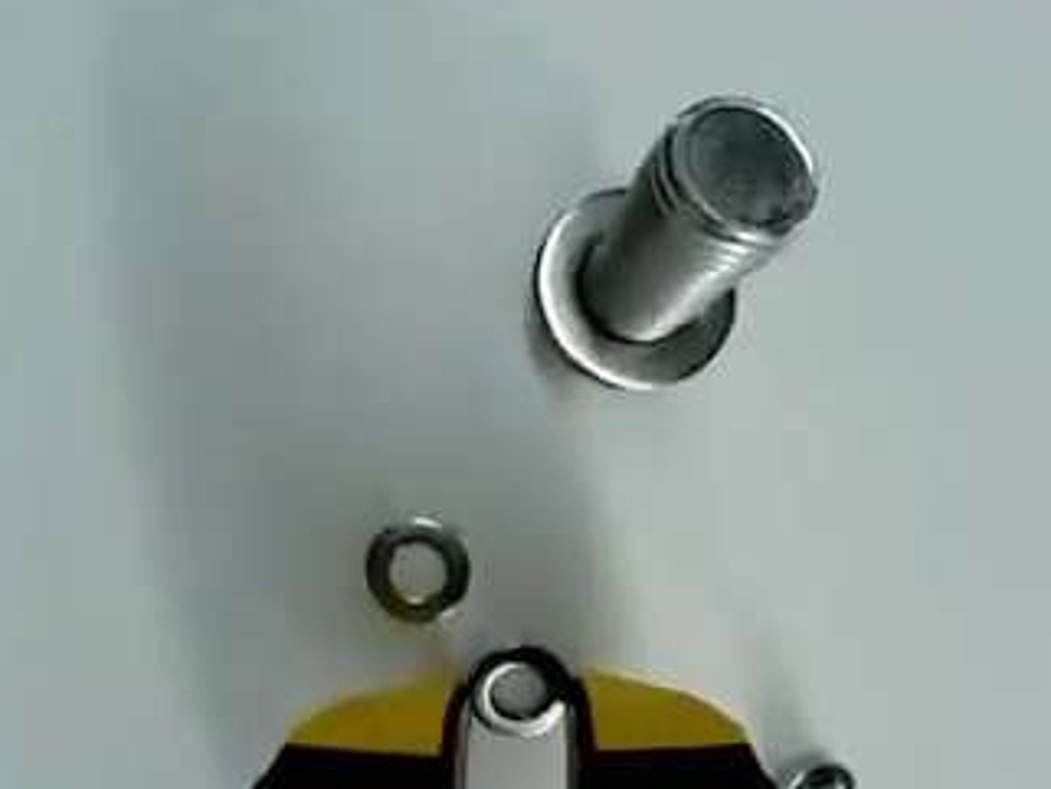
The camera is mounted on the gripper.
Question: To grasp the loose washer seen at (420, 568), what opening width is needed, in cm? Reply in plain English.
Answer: The loose washer seen at (420, 568) is approximately 2.0 cm in width.

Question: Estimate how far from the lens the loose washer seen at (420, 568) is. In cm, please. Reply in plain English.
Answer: From the viewpoint of this photo, the loose washer seen at (420, 568) is 12.4 cm away.

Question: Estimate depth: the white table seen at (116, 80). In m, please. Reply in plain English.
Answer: The white table seen at (116, 80) appears at a camera distance of 0.137 m.

